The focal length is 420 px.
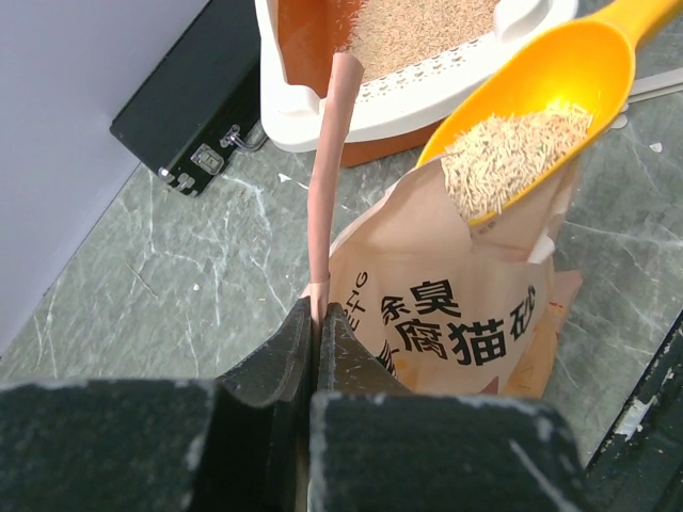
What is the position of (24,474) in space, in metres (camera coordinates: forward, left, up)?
(0.030, 0.023, -0.016)

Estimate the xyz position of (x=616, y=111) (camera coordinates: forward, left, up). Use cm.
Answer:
(19.2, -12.9, 6.9)

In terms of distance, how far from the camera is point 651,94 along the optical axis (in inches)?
14.48

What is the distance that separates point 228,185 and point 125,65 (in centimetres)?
26.4

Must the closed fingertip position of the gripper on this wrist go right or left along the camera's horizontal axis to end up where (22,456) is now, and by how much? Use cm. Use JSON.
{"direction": "left", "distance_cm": 1.8}

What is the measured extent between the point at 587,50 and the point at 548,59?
1.7cm

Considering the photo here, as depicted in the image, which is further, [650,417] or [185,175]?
[185,175]

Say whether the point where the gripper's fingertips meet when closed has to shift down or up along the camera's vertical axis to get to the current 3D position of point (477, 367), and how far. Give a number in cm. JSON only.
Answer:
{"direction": "down", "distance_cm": 3.8}

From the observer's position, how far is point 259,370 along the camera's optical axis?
0.084 metres

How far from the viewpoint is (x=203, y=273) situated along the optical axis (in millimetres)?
534

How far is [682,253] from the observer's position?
12.57 inches

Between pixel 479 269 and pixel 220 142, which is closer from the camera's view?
pixel 479 269

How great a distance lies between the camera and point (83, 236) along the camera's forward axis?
2.239 ft

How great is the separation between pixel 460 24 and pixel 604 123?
349 mm

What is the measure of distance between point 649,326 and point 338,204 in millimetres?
310

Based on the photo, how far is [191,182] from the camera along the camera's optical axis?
1.857ft

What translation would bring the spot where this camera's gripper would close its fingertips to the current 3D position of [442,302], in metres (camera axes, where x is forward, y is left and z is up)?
(0.036, -0.051, -0.002)

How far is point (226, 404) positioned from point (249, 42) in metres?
0.620

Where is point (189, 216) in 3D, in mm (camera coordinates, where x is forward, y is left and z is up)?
(585, 212, 60)

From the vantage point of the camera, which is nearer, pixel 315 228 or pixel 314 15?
pixel 315 228

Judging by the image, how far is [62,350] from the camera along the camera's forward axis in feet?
1.979

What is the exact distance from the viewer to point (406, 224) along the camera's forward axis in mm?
165

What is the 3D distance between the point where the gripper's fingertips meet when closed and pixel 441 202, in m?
0.062

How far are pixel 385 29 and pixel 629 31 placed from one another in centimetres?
39.3

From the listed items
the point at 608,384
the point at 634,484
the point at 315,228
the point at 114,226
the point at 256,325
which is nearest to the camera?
the point at 315,228

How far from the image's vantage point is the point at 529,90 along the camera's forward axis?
21.8cm

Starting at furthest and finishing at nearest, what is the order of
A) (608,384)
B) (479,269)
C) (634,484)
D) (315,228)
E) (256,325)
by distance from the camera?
(256,325)
(608,384)
(634,484)
(479,269)
(315,228)
